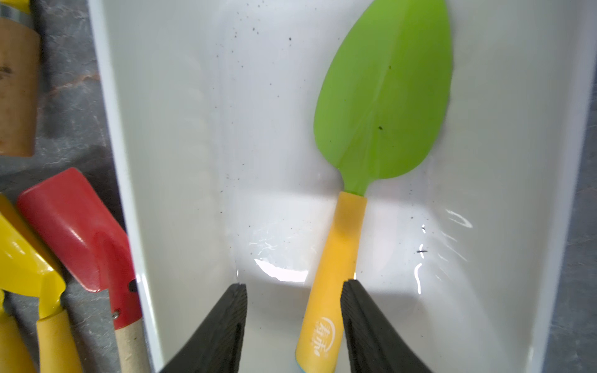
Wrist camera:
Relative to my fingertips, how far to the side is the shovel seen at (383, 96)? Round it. Right by 5 cm
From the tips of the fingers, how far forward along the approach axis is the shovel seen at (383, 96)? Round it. Approximately 7 cm
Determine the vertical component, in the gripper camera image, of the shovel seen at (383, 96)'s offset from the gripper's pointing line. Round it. Up by 7 cm
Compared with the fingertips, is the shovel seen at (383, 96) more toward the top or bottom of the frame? Top
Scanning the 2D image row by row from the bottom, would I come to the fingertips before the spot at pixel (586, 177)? Yes
